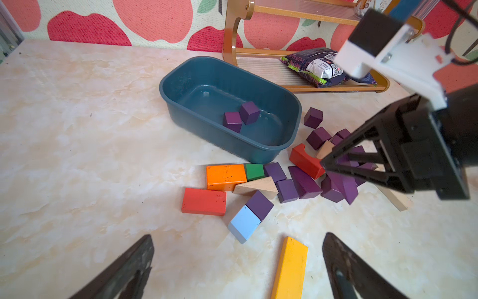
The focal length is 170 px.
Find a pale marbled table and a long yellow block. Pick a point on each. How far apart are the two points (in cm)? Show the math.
Pale marbled table: pixel (77, 130), depth ≈ 27.7 cm
Long yellow block: pixel (290, 267), depth ≈ 20.9 cm
Gap in the image plane ≈ 37.0 cm
Depth gap = 27.7 - 20.9 = 6.8 cm
Distance = √(gap in the image plane² + depth gap²) = √(37.0² + 6.8²) = 37.6 cm
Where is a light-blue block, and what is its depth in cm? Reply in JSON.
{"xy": [244, 224], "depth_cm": 21.3}
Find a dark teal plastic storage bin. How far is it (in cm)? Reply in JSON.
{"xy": [219, 141], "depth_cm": 28.7}
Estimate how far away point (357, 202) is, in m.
0.296
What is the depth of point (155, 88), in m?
0.368
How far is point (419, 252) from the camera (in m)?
0.264
